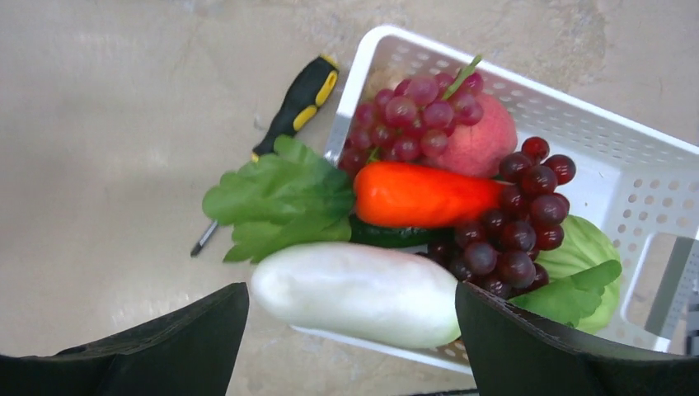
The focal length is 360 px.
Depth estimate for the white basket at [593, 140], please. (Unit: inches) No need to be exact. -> 12 in.
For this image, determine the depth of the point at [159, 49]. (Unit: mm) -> 290 mm.
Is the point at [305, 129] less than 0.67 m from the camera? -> Yep.
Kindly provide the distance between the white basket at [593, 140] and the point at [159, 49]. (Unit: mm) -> 365 mm.
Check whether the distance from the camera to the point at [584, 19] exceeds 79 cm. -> Nope.
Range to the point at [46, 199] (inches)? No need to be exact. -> 11 in.
